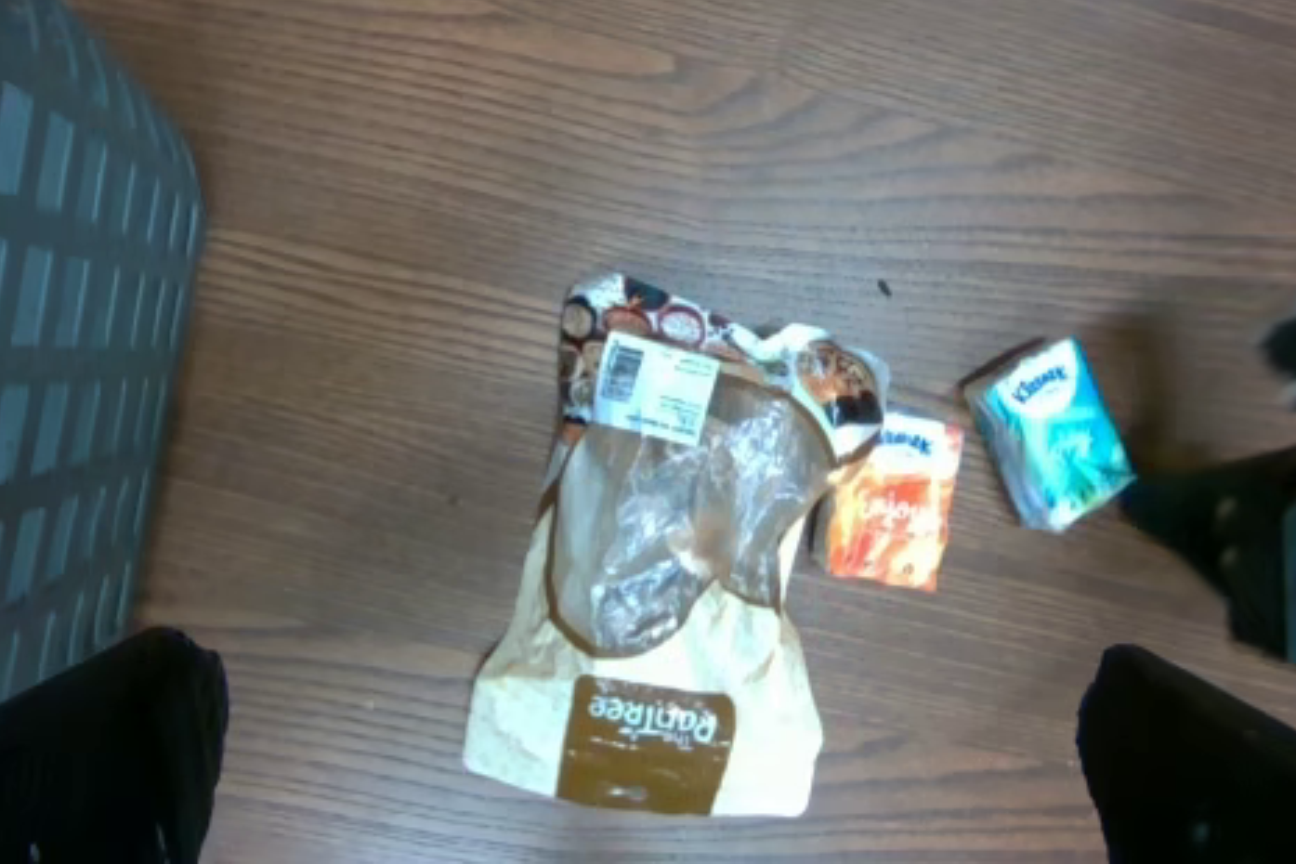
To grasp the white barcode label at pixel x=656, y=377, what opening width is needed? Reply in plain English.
Approximately 46 millimeters.
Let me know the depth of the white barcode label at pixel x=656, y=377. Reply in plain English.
I'd say 379 millimeters.
